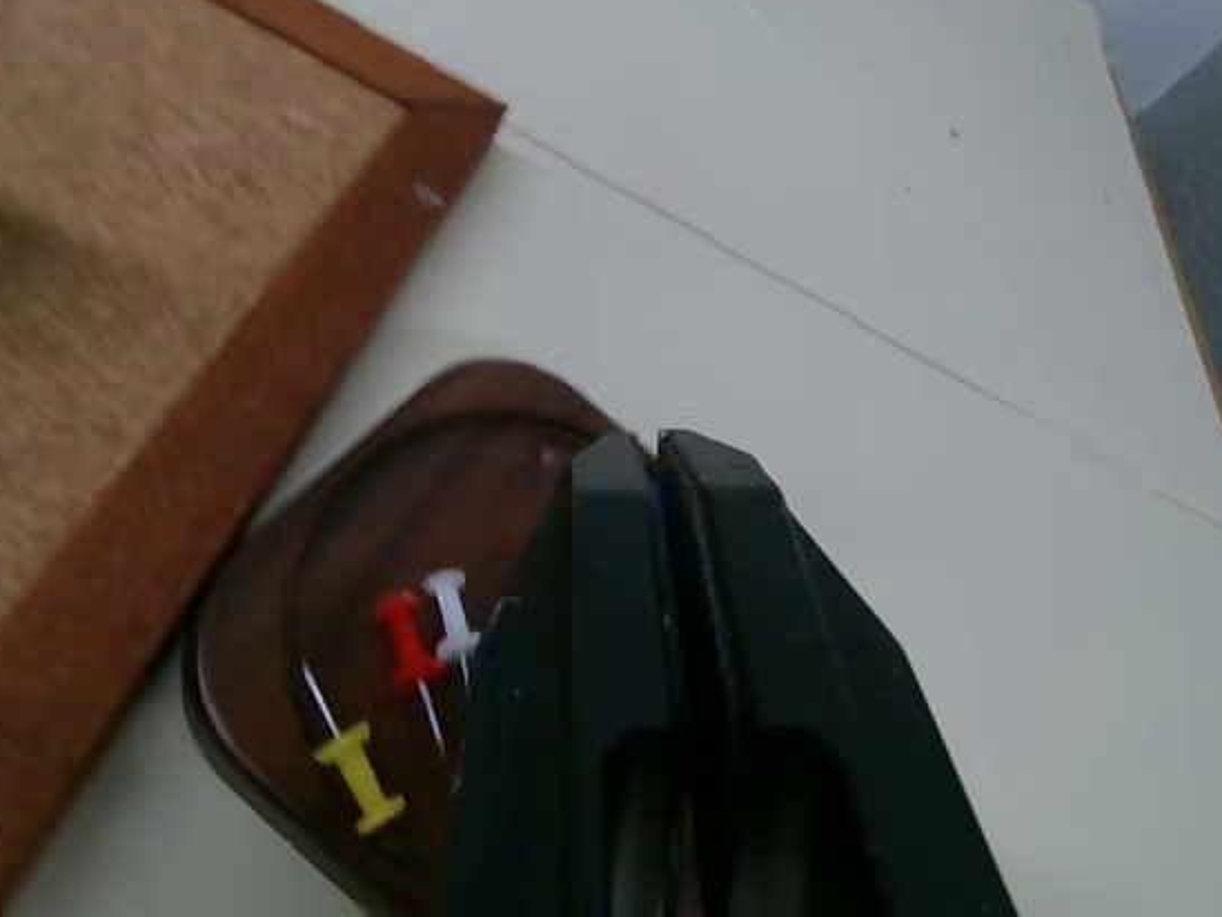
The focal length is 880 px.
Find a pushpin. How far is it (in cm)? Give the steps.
Location: (341, 751)
Endpoints: (303, 674), (389, 823)
Size in pixels = √((389 − 303)² + (823 − 674)²) = 172 px
Real size ≈ 2.3 cm
Depth = focal length × real size / size in pixels = 880 × 2.3 / 172 = 11.8 cm
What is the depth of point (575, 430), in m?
0.17
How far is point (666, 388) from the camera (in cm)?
19.0
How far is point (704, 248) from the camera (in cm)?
22.4
